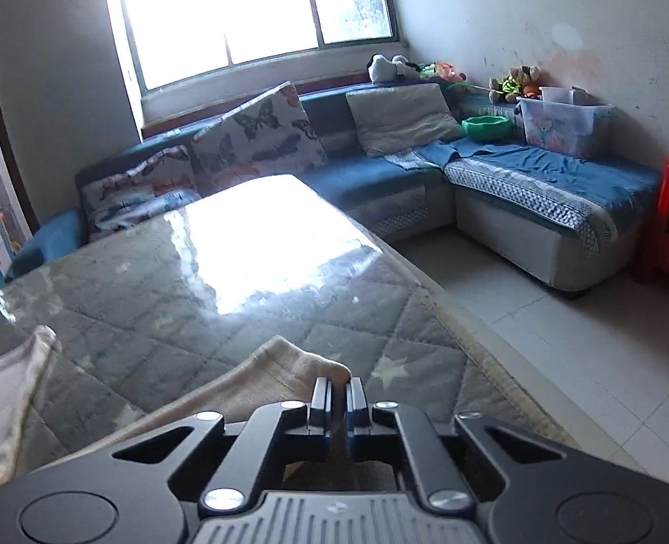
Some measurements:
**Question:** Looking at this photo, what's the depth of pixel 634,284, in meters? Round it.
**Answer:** 1.21 meters

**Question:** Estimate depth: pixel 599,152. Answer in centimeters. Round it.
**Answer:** 139 centimeters

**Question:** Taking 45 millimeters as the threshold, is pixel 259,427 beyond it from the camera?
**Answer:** Yes

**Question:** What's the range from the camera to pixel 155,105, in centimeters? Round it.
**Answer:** 231 centimeters

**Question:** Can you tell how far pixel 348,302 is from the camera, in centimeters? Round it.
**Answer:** 26 centimeters

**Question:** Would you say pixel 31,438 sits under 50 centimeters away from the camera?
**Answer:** Yes

